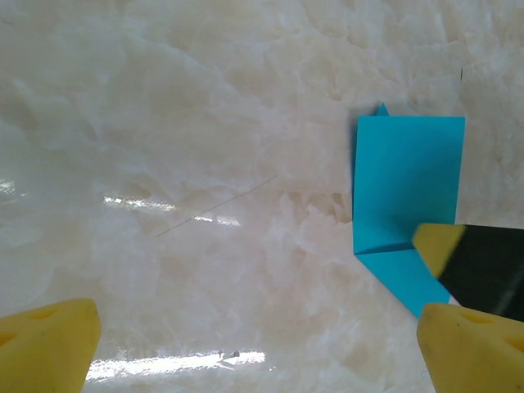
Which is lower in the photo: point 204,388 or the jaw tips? point 204,388
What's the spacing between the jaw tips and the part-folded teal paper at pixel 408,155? 18.3 centimeters
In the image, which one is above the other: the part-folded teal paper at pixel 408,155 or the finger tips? the part-folded teal paper at pixel 408,155
